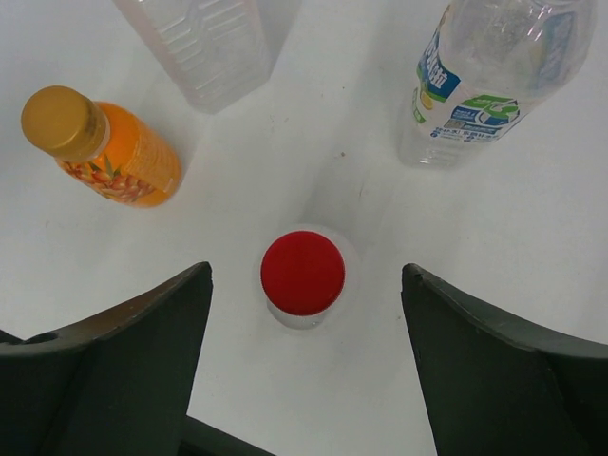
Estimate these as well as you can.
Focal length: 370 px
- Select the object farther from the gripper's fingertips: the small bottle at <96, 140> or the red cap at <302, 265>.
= small bottle
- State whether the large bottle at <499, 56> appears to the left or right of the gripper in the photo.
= right
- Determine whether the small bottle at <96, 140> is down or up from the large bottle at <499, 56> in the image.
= down
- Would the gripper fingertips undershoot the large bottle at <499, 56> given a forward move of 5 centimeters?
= Yes.
